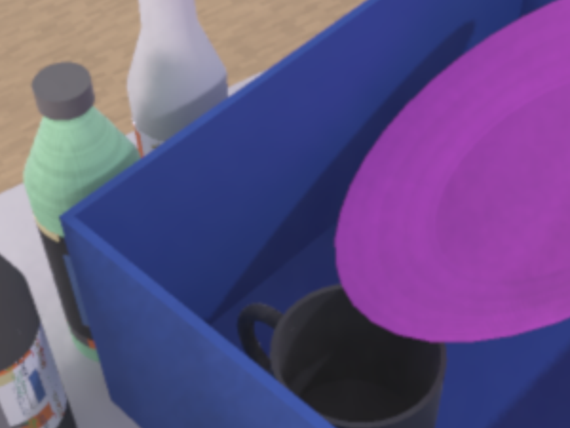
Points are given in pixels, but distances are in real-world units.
From pixel x=323, y=227 to pixel x=386, y=358 it is 135 millimetres.
The estimated depth of pixel x=386, y=358 from the camera is 601 millimetres.
The photo places pixel x=415, y=238 at a depth of 579 millimetres.
distance from pixel x=458, y=238 to pixel x=472, y=63 is roughly 131 millimetres
The segment joining pixel x=563, y=339 and pixel x=346, y=415 has a length of 147 millimetres.
Pixel x=346, y=415 lies at roughly 611 millimetres from the camera.
Pixel x=472, y=63 has a depth from the camera of 640 millimetres.
